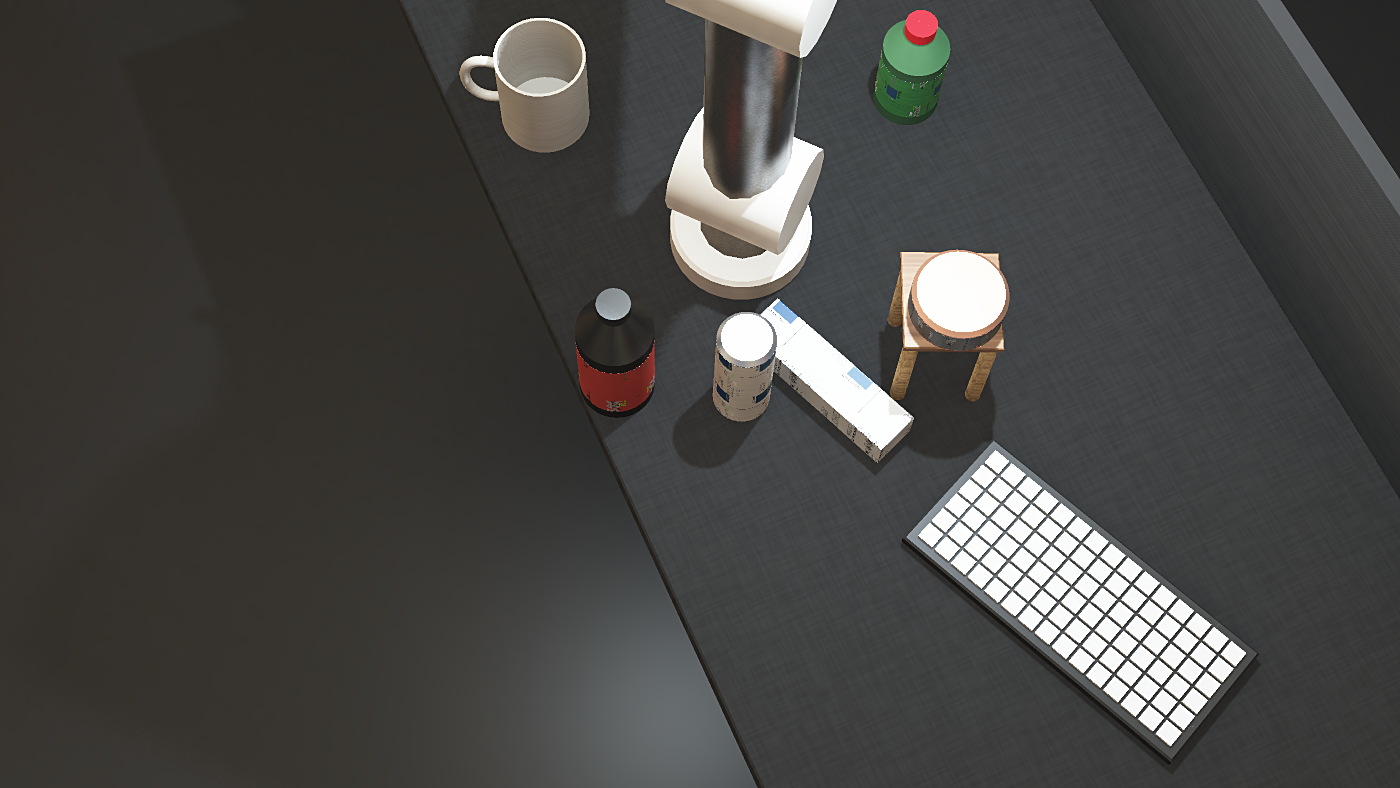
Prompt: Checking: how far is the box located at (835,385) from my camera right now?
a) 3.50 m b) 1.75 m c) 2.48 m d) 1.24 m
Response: b

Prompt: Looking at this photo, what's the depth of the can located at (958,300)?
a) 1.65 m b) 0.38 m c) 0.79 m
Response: a

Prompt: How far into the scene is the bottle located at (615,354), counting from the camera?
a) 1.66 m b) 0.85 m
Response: a

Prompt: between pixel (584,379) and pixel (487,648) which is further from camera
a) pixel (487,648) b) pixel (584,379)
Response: a

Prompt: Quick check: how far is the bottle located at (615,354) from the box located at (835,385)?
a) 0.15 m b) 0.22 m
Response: b

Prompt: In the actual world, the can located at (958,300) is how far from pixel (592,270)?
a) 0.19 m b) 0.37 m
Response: b

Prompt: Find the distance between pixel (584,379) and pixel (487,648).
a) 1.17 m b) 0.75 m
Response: b

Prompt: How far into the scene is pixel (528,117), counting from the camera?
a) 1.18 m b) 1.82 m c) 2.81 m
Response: b

